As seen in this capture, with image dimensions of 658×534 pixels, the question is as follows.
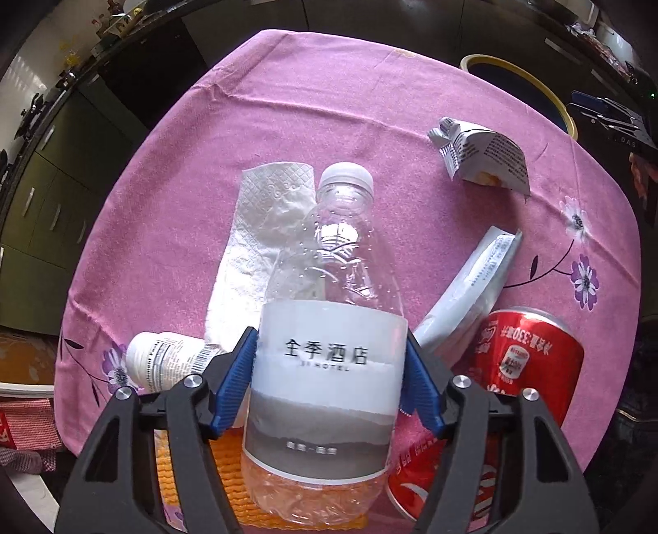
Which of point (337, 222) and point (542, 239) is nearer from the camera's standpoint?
point (337, 222)

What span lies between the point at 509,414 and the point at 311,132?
0.710ft

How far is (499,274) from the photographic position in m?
0.12

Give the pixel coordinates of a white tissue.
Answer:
[263, 229]

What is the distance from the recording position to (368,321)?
8.6 centimetres

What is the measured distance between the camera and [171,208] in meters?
0.18

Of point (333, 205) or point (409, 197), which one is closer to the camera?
point (333, 205)

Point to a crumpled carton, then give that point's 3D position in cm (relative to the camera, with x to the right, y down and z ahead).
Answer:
[481, 151], at (10.0, -7.6, 12.8)

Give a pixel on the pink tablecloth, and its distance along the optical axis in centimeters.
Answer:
(288,135), 18.5 centimeters

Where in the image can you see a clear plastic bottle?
[329, 312]

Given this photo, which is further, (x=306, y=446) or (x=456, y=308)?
(x=456, y=308)

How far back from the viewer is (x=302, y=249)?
10.8cm

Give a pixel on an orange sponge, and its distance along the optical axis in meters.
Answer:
(230,473), 0.104 meters

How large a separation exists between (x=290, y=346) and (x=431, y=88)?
257 mm

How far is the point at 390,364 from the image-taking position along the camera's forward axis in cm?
8.5

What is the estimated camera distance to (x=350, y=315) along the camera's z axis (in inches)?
3.36

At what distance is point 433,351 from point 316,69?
0.911 ft

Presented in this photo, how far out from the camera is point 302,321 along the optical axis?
86 millimetres

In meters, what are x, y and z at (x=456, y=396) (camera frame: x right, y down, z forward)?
(0.043, 0.043, 0.069)

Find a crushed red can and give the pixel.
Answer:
(415, 481)

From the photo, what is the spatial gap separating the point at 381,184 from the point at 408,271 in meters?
0.06

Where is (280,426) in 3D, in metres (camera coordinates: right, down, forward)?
(-0.016, 0.054, 0.074)

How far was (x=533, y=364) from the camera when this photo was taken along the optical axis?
2.83 inches
